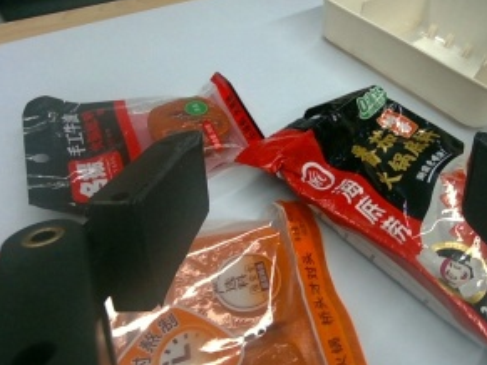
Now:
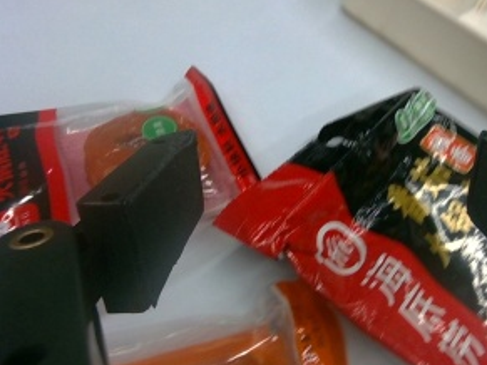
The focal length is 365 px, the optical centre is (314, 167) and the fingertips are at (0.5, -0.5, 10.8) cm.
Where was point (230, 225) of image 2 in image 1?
[245, 160]
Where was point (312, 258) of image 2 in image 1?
[298, 178]
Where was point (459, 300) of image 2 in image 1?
[396, 207]
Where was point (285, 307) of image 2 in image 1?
[281, 211]
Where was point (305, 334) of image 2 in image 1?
[294, 225]
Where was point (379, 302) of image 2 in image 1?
[341, 200]
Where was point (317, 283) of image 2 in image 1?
[301, 191]
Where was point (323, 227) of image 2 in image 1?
[306, 164]
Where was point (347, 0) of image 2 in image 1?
[326, 31]
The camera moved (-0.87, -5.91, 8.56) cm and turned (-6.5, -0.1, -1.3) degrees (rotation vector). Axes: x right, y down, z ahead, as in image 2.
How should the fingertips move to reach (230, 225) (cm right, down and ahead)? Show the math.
Same point in image 1: (245, 160)
Lens distortion: small
Without the rotation = (245, 160) rotated by (6.5, 0.1, 1.3) degrees = (246, 117)
Parallax in y = 117 - 225 = -108 px
Pixels from centre = 117 - 167 = -50 px
Depth = (focal length * move down - pixels from centre * move ahead) / parallax = (365 * (-5.91) - (-50) * 8.56) / (-108) = (-2157.15 - (-428)) / (-108) = -1729.15 / (-108) = 16.0 cm
Right of the camera = (x - centre x) * depth / focal length = (230 - 314) * 16.0 / 365 = -3.7 cm
Down from the camera = (y - centre y) * depth / focal length = (225 - 167) * 16.0 / 365 = 2.5 cm
From the fingertips = (right, down, depth) - fingertips = (-3.7, 2.5, 16.0) - (0.5, -0.5, 10.8) = (-4.2, 3.0, 5.2) cm
Between the fingers? no
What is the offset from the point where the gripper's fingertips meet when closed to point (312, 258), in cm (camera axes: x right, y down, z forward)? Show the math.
Same point in image 1: (298, 178)
Lens distortion: small
Without the rotation = (298, 178) rotated by (6.5, 0.1, 1.3) degrees = (299, 136)
Parallax in y = 136 - 258 = -122 px
Pixels from centre = 136 - 167 = -31 px
Depth = (focal length * move down - pixels from centre * move ahead) / parallax = (365 * (-5.91) - (-31) * 8.56) / (-122) = (-2157.15 - (-265.36)) / (-122) = -1891.79 / (-122) = 15.5 cm
Right of the camera = (x - centre x) * depth / focal length = (312 - 314) * 15.5 / 365 = -0.1 cm
Down from the camera = (y - centre y) * depth / focal length = (258 - 167) * 15.5 / 365 = 3.9 cm
From the fingertips = (right, down, depth) - fingertips = (-0.1, 3.9, 15.5) - (0.5, -0.5, 10.8) = (-0.6, 4.4, 4.7) cm
Between the fingers? no
